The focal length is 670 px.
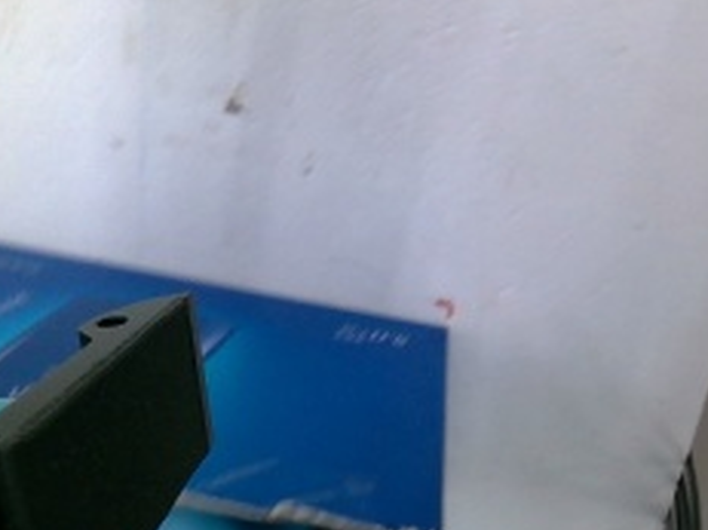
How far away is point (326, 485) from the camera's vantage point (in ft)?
0.64

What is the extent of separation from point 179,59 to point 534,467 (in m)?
0.27

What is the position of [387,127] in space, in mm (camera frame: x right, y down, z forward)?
(16, -63, 310)

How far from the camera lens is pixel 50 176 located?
0.34 metres

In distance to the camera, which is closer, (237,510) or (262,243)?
(237,510)

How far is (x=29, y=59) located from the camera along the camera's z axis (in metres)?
0.33

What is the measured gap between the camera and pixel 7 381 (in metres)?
0.22

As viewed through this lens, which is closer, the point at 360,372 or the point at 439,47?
the point at 360,372

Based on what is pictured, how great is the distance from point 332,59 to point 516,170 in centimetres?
9.6

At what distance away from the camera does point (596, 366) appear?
325mm

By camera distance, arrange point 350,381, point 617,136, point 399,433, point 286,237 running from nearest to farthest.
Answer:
point 399,433 < point 350,381 < point 617,136 < point 286,237

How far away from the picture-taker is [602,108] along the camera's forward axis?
294mm

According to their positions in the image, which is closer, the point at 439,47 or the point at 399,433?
the point at 399,433

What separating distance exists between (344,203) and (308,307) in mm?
53

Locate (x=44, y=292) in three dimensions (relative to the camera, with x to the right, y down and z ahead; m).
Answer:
(-0.126, 0.012, 0.298)

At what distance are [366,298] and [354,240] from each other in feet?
0.10

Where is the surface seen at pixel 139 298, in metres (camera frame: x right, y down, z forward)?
(-0.092, 0.015, 0.310)

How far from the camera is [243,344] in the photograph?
0.28m

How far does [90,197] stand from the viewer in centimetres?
33.7

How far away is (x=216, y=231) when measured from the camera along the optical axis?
0.33m

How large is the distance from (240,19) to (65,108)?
0.09 meters

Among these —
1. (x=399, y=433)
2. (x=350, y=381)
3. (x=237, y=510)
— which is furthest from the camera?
(x=350, y=381)

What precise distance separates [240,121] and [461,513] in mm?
233
